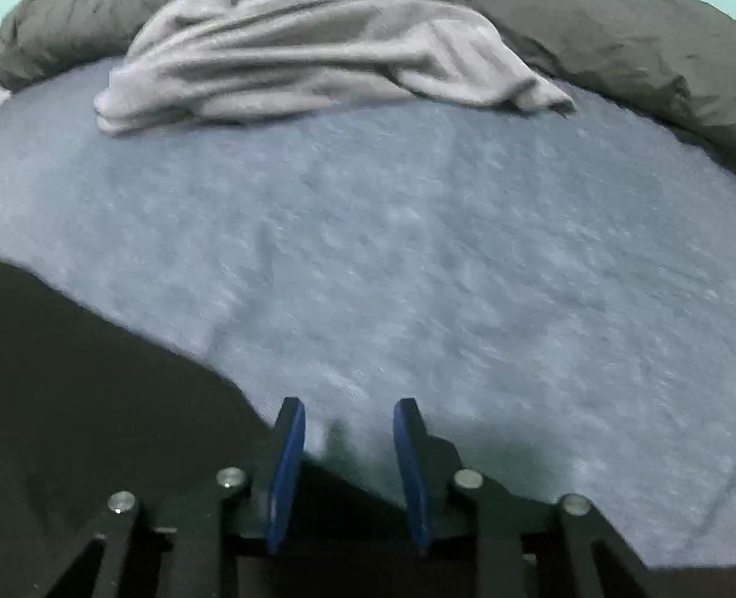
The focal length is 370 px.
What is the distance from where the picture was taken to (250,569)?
10.6cm

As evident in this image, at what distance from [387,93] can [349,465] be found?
12.67 inches

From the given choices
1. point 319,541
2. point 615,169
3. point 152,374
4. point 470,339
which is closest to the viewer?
point 319,541

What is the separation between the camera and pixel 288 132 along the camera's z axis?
0.287 meters

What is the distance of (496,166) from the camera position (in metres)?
0.275

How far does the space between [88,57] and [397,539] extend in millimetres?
863

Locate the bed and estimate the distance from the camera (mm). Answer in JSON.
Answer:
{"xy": [469, 266], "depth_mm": 218}

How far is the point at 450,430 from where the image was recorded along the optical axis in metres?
0.165

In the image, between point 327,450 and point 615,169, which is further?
point 615,169

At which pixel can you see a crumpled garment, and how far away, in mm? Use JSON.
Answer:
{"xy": [314, 58], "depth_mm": 275}

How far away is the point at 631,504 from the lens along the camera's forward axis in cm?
13.9

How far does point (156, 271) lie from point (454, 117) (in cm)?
29.0

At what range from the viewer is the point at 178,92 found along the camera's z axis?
0.255m

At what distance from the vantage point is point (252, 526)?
64 millimetres

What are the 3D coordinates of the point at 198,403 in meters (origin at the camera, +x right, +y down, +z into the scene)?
(-0.075, 0.046, 0.145)

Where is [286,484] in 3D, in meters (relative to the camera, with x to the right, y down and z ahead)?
(-0.021, 0.048, 0.084)

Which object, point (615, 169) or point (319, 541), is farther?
point (615, 169)

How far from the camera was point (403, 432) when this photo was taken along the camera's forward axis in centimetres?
10.8

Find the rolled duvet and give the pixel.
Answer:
(646, 47)

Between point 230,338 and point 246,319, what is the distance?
0.046 ft
